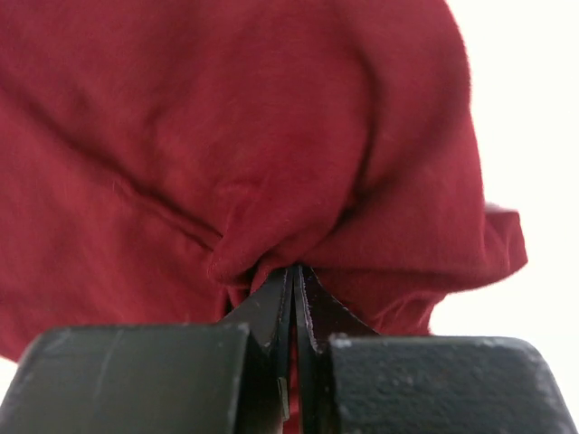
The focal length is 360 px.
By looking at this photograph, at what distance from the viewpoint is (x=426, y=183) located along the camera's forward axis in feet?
0.410

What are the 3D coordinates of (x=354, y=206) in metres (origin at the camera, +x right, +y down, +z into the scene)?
(0.021, -0.006, 0.132)

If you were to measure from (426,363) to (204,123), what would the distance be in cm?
11.1

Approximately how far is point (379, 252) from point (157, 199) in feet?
0.282

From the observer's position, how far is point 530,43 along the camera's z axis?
11.5cm

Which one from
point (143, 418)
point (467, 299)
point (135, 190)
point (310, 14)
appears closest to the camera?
point (143, 418)

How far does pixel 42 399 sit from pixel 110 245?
0.122 metres

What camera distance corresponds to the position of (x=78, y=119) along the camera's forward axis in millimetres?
125

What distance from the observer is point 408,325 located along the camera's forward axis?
0.495 feet

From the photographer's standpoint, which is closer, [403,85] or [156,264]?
[403,85]

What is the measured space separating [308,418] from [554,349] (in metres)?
0.162

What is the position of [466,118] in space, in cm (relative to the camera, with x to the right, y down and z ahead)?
(5.7, -3.5, 11.9)

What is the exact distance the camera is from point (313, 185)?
12.4cm

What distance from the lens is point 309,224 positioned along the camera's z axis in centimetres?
13.0

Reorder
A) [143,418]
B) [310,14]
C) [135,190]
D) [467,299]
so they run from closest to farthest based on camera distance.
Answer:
[143,418], [310,14], [135,190], [467,299]

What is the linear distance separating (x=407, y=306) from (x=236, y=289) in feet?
0.233

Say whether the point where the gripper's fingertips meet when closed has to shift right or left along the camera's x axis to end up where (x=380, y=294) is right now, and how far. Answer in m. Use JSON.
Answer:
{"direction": "right", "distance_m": 0.034}

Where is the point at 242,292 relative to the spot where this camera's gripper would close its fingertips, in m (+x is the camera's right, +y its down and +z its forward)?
(-0.020, 0.010, -0.006)

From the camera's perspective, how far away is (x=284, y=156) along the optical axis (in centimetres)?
12.4

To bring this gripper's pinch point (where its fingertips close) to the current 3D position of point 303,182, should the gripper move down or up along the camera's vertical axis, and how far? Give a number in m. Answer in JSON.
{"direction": "up", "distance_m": 0.032}

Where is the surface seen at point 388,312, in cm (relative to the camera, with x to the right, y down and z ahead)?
(3.7, 3.7, 14.5)

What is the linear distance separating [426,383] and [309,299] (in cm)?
6.7

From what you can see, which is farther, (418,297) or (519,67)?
(418,297)

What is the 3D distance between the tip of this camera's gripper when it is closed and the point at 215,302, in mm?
37

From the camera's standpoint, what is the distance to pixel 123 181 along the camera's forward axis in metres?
0.132

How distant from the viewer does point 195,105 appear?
0.398 feet
